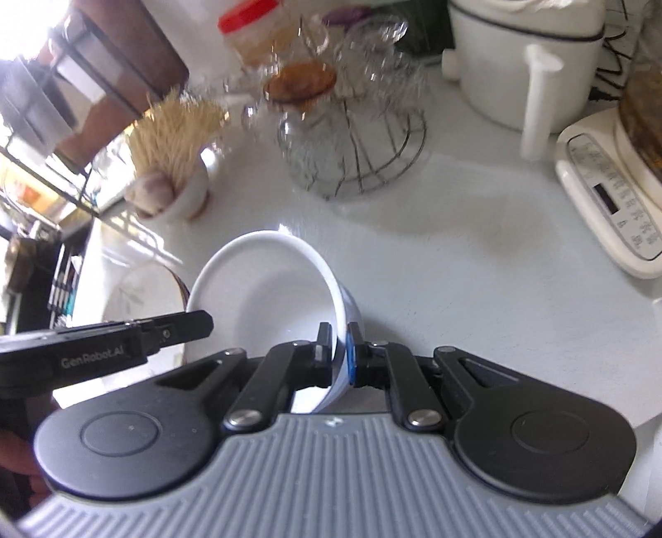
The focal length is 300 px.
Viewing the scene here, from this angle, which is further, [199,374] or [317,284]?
[317,284]

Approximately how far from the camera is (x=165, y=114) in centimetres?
32.2

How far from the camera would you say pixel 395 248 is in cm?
27.8

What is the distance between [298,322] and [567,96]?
0.312 metres

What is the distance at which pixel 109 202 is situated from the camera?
49.5 centimetres

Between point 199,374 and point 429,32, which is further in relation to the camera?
point 429,32

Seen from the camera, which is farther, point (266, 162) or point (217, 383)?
point (266, 162)

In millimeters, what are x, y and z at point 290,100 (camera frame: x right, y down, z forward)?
(-33, -114, 206)

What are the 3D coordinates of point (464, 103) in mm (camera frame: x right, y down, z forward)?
(158, -183, 315)

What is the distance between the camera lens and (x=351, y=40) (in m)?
0.229

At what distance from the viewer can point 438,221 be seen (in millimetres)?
273

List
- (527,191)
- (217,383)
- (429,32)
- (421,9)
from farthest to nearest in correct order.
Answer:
(429,32) → (421,9) → (527,191) → (217,383)

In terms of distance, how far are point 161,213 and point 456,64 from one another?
393 mm

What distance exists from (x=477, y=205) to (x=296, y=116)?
7.29 inches

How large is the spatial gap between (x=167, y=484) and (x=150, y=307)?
365 millimetres

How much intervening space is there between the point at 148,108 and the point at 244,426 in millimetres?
496

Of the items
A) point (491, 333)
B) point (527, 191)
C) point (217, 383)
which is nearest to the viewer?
point (217, 383)

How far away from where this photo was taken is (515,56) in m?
0.192

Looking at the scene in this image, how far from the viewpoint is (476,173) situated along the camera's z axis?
0.278 metres

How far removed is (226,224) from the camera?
36.4 centimetres

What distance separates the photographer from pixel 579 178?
7.95 inches

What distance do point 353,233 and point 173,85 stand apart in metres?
0.385

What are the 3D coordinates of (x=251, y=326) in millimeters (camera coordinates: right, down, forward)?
(-53, 47, 188)
